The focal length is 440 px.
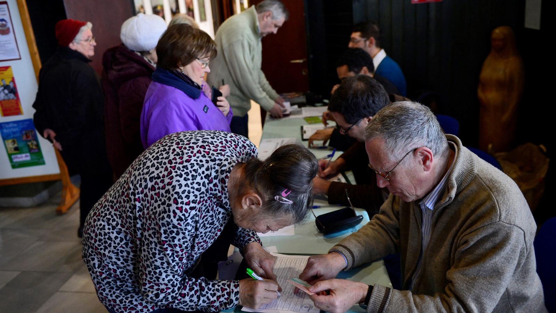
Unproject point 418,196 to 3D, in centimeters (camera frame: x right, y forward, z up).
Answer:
(46, 144, -13)

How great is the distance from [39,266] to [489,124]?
13.5 feet

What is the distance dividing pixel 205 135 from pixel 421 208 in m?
0.78

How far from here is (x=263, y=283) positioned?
1468mm

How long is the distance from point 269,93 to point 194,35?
228 centimetres

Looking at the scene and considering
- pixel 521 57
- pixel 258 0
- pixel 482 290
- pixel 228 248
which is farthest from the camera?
pixel 258 0

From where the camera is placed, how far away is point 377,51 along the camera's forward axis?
3992mm

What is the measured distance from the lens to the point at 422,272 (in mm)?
1535

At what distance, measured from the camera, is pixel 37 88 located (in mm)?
4086

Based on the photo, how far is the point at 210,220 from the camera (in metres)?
1.41

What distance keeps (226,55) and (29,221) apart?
8.21 feet

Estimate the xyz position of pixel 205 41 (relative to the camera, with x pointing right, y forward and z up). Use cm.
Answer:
(-35, 213, 55)

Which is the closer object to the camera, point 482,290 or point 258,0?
point 482,290

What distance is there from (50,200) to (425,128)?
446cm

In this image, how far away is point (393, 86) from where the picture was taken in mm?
3176

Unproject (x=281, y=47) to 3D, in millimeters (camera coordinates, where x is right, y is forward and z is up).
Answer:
(54, 5918, 1468)

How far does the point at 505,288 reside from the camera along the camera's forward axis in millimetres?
1276

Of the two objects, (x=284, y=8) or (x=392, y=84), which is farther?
(x=284, y=8)

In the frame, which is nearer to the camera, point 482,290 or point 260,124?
point 482,290

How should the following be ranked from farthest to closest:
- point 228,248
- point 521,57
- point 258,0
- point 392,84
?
point 258,0
point 521,57
point 392,84
point 228,248

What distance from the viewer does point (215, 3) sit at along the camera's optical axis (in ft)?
24.8

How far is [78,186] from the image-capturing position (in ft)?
16.3

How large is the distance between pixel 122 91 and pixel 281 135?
140 cm
